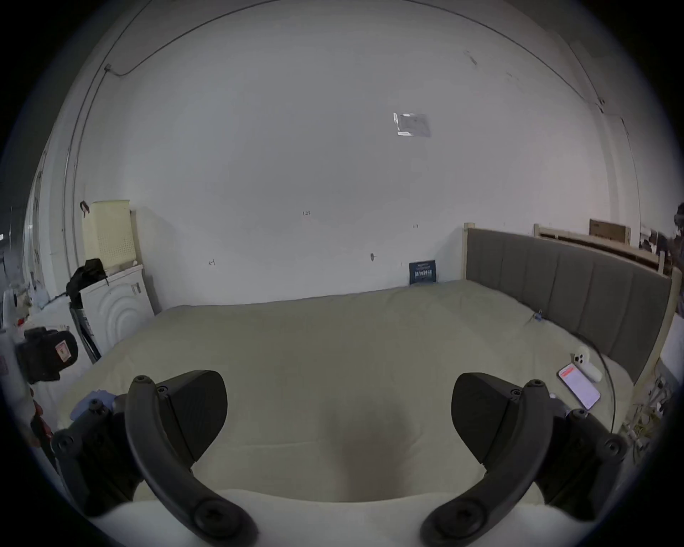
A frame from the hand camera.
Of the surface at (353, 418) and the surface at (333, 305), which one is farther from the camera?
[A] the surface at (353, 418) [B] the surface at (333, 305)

B

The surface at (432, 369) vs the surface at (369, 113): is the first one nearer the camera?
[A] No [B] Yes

B

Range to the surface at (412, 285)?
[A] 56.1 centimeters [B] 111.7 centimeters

B

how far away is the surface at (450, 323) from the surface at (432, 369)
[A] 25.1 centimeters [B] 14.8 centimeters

A

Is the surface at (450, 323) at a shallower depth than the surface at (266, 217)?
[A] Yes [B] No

A

